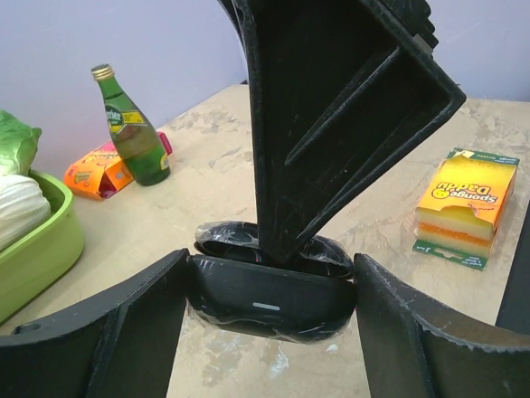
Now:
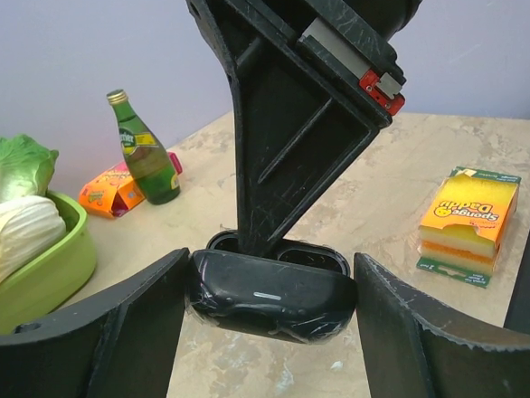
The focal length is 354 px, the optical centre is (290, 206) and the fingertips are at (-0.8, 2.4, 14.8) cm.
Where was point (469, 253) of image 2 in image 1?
[467, 236]
